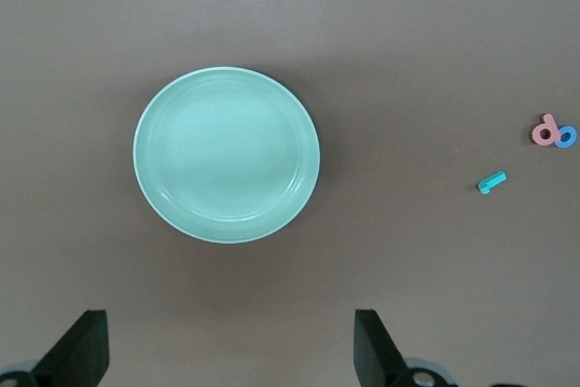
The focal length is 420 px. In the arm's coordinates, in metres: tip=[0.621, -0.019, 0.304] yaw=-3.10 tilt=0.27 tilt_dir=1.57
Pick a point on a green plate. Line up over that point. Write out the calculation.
Green plate: pixel (228, 150)
Where the gripper would land: (251, 120)
Error right in the image ~ -0.026 m
Error up in the image ~ -0.033 m
Image right, in the arm's axes = (cos(yaw), sin(yaw)) = (cos(-3.10), sin(-3.10)) = (-0.999, -0.042)
Image up, in the arm's axes = (-sin(yaw), cos(yaw)) = (0.042, -0.999)
Move = error right * image right + error up * image up = -0.026 * (-0.999, -0.042) + (-0.033) * (0.042, -0.999) = (0.025, 0.034) m
Target = tip + move = (0.621, -0.019) + (0.025, 0.034) = (0.646, 0.015) m
Distance to move = sqrt(0.025**2 + 0.034**2) = 0.042 m
Already lined up (within 0.02 m)? 0.042 >= 0.02, so no
